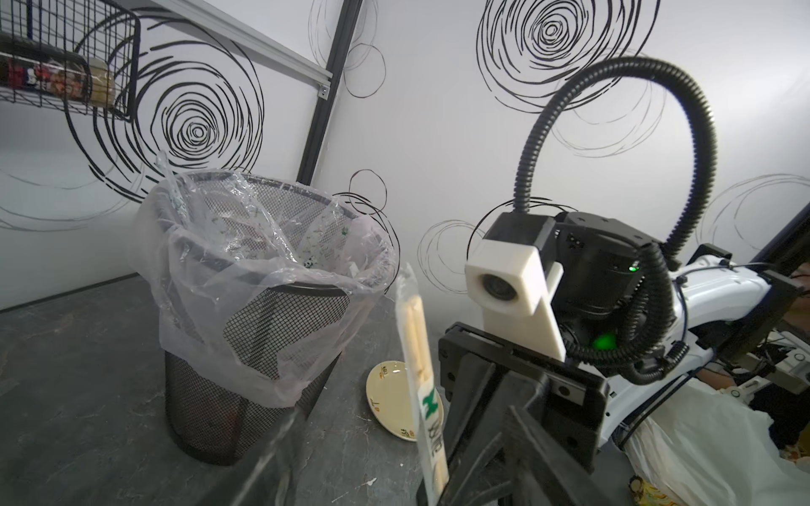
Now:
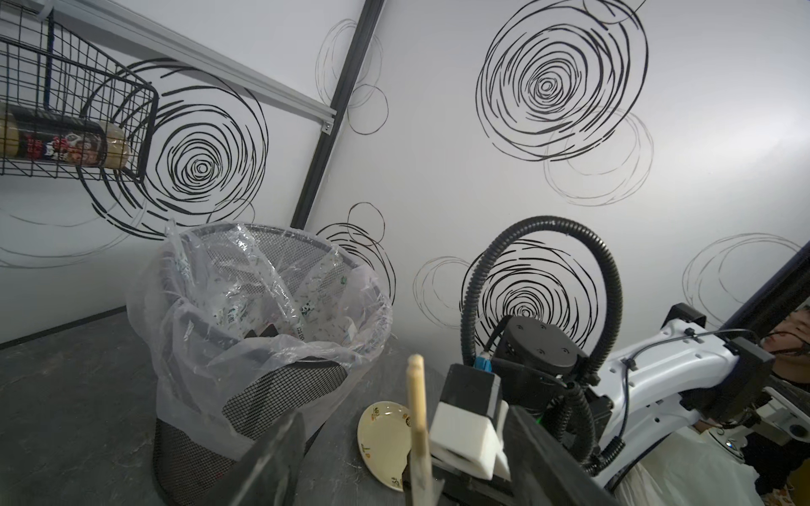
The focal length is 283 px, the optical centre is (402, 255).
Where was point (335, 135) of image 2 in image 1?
[332, 100]
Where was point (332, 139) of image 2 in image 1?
[329, 105]
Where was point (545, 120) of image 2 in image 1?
[550, 68]
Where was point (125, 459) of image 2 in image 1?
[139, 409]
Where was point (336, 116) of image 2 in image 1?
[333, 79]
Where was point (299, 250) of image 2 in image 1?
[298, 204]
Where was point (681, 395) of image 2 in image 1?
[699, 334]
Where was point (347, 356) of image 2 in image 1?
[349, 284]
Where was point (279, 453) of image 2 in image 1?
on the gripper
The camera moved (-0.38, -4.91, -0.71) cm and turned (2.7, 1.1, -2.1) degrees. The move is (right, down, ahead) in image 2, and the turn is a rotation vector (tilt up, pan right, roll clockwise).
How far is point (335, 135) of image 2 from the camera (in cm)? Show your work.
Match in image 1: (332, 100)
Lens distortion: small, but non-square pixels can throw off triangulation
Depth by eye: about 77.6 cm
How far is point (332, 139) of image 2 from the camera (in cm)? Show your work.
Match in image 1: (329, 105)
Lens distortion: small, but non-square pixels can throw off triangulation
Depth by eye: about 77.6 cm
